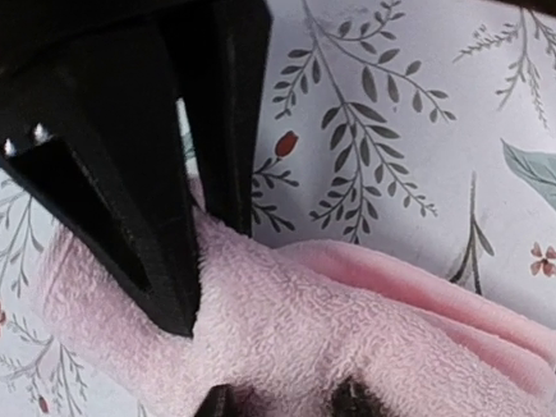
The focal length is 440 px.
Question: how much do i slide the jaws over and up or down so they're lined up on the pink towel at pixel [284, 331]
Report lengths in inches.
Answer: 0.0in to the left, 0.7in up

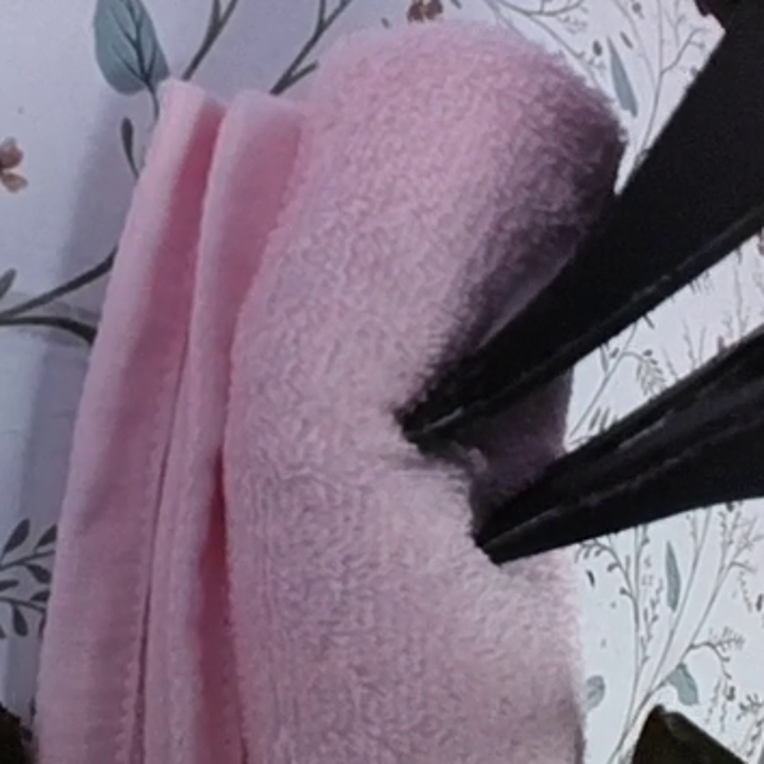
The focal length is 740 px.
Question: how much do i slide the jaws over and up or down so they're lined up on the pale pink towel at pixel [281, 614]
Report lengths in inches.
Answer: 0.2in to the left, 1.0in up

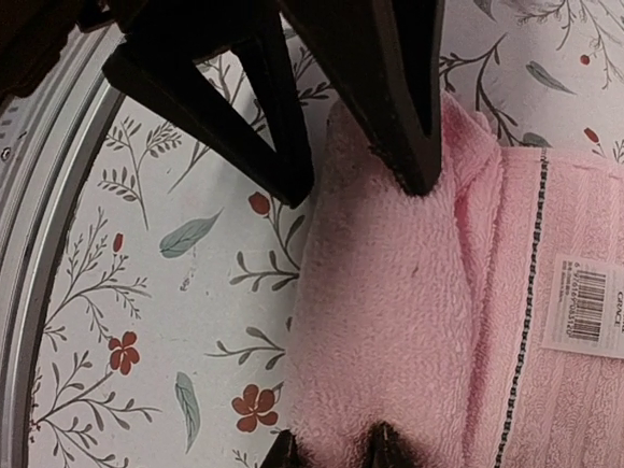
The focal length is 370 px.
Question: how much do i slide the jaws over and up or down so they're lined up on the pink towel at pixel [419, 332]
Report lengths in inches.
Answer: 0.8in to the right, 1.2in up

